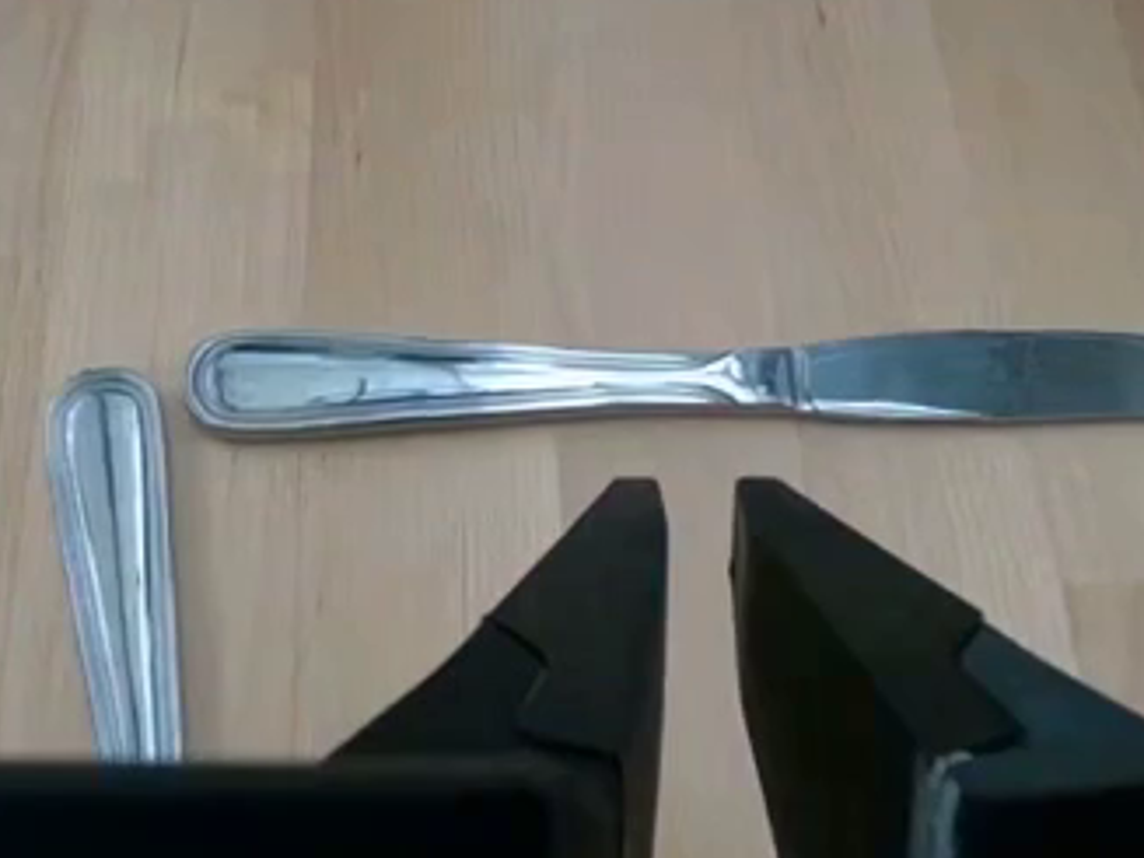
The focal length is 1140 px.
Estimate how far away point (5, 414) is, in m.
0.203
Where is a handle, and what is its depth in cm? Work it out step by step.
Pixel: (106, 548)
Endpoints: (65, 570), (174, 562)
Apparent size = sqrt((174 - 65)**2 + (570 - 562)**2) = 109 px
Actual size ~ 1.8 cm
Distance from the camera = focal length * actual size / apparent size = 1140 * 1.8 / 109 = 18.8 cm
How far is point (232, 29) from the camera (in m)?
0.242
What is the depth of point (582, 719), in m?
0.062
